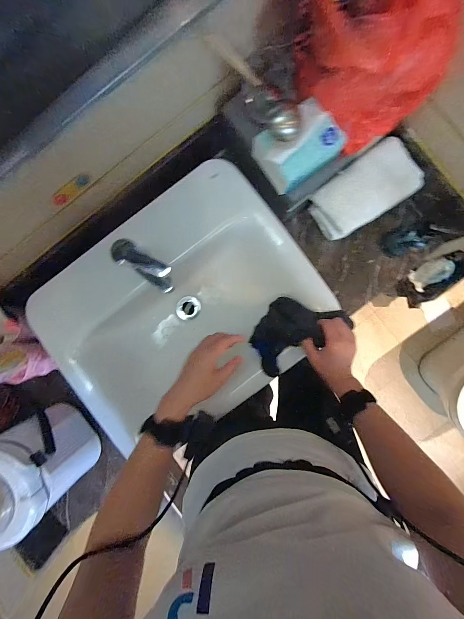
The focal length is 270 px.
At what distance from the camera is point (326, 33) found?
0.36 metres

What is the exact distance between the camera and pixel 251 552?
0.759 ft

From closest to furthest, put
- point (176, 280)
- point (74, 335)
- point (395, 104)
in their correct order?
point (395, 104)
point (74, 335)
point (176, 280)

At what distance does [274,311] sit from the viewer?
0.57 metres

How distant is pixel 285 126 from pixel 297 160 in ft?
0.19

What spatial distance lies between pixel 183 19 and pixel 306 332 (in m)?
0.49

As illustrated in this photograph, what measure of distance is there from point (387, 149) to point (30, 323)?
31.14 inches

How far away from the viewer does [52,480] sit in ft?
1.60

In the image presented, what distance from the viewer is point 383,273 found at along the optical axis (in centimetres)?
63.7

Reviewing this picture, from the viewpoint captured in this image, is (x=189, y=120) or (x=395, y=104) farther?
(x=189, y=120)

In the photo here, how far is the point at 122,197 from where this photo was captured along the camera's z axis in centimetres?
58.9

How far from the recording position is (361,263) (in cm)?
63.1

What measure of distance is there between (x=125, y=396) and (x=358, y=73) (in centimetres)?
70.9

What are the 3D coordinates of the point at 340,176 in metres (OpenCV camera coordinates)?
(0.219, -0.268, 0.550)

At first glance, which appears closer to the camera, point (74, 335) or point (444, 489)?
point (444, 489)

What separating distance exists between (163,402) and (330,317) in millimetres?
325

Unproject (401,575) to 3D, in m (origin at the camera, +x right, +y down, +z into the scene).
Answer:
(0.128, 0.200, 0.206)

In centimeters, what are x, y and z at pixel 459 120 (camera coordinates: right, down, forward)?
(37.1, -30.8, 44.6)

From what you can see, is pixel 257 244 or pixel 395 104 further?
pixel 257 244

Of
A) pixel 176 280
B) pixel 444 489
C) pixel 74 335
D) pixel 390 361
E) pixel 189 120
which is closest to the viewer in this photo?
pixel 444 489

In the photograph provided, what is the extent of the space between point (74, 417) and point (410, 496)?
2.044ft

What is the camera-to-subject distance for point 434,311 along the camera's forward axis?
1206mm

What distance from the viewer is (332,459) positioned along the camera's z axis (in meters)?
0.43
